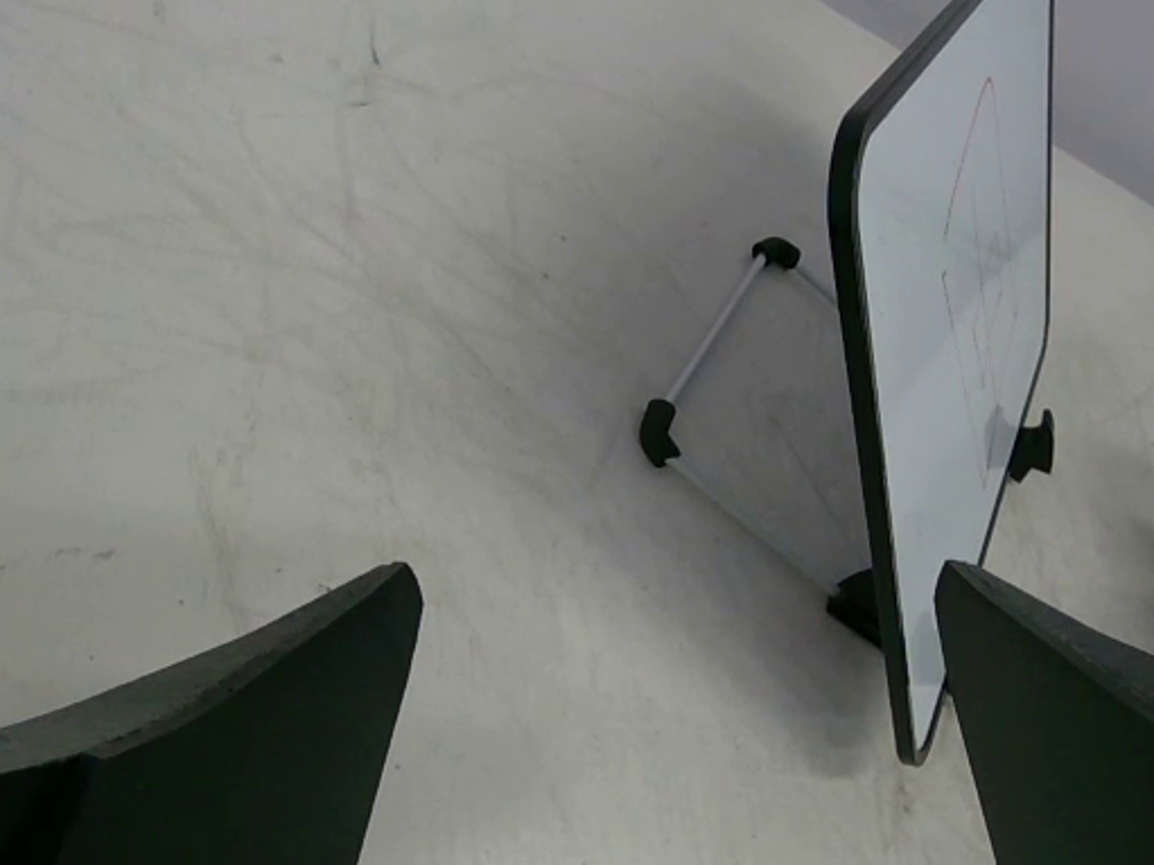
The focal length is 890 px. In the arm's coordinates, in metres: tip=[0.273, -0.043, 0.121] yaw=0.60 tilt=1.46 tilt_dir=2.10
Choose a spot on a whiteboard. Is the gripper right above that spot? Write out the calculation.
Whiteboard: at (942, 150)
Where the gripper would land: (445, 741)
Offset right in the image ≈ 0.072 m
Offset up in the image ≈ 0.139 m
Image right, in the arm's axes = (cos(yaw), sin(yaw)) = (cos(0.60), sin(0.60)) = (0.825, 0.565)
Image up, in the arm's axes = (-sin(yaw), cos(yaw)) = (-0.565, 0.825)
Move = offset right · image right + offset up · image up = 0.072 · (0.825, 0.565) + 0.139 · (-0.565, 0.825) = (-0.019, 0.155) m
New position = tip + move = (0.273, -0.043) + (-0.019, 0.155) = (0.254, 0.112) m
Distance to move = √((-0.019)² + 0.155²) = 0.156 m
Lined up (within 0.02 m)? 0.156 ≥ 0.02, so no
